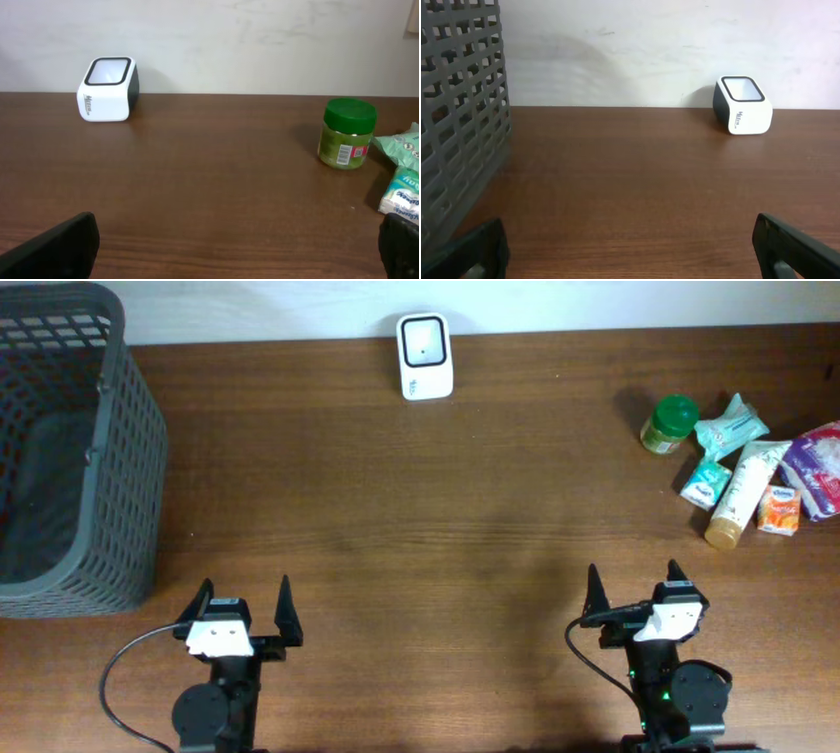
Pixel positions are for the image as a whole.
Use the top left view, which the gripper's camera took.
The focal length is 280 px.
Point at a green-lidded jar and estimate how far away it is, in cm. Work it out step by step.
Position in the image: (346, 134)
Opposite edges: (340, 168), (354, 98)
Apparent size = √((354 - 340)² + (168 - 98)²) = 71 px
Real size ≈ 9.9 cm
Depth = focal length × real size / apparent size = 280 × 9.9 / 71 = 39.0 cm
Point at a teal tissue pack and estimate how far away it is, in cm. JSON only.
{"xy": [410, 197], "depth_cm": 30.7}
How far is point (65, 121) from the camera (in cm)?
52.0
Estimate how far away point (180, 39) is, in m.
0.58
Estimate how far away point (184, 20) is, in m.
0.56
